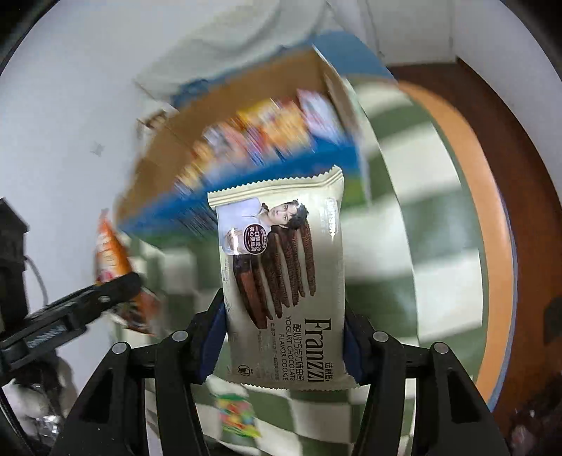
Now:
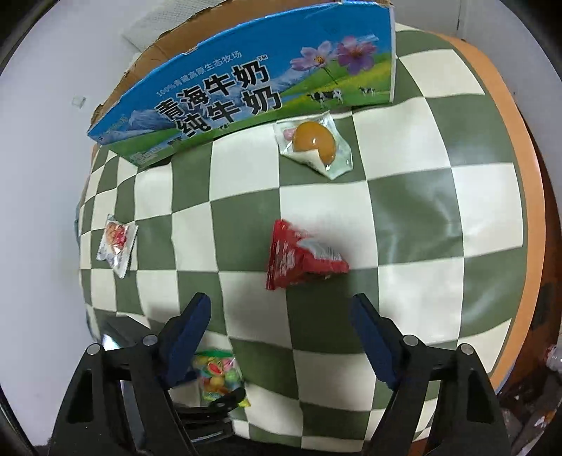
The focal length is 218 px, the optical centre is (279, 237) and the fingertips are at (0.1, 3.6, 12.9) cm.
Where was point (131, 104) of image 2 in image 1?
[150, 215]
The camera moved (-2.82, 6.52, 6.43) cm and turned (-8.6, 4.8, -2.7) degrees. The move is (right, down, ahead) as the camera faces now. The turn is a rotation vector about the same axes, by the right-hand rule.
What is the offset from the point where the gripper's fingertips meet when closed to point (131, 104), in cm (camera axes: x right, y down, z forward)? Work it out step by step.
Same point in image 1: (150, 215)
Lens distortion: too large to triangulate
Estimated depth ≈ 14.9 cm
Right of the camera ≈ -14.8 cm
Down from the camera ≈ -13.3 cm
From the fingertips = (right, down, depth) - fingertips = (-14.8, -13.3, 14.9) - (0.1, 3.6, 12.9) = (-14.9, -16.9, 2.0) cm
Would closing now pinch that exact spot? no
